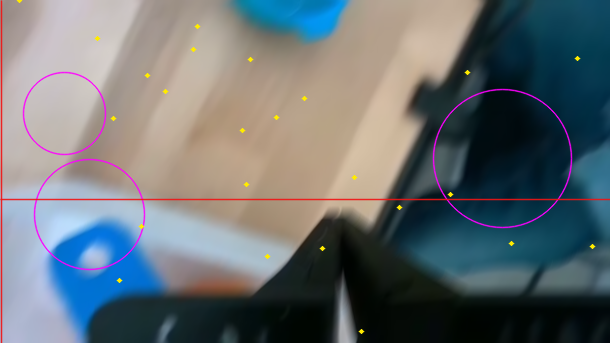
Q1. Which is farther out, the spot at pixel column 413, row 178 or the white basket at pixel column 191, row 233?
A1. The spot at pixel column 413, row 178

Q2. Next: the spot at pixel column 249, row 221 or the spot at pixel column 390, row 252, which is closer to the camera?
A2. The spot at pixel column 390, row 252

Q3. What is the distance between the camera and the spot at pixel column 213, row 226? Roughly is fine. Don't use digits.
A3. Eight inches

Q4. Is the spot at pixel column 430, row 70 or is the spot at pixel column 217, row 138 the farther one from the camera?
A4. The spot at pixel column 430, row 70

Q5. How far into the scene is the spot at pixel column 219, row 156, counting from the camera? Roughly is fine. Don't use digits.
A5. Seven inches

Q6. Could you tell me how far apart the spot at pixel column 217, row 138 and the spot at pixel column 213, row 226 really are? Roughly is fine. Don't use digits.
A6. Two inches

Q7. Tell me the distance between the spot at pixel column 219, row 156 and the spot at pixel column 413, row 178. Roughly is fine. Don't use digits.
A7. Six inches

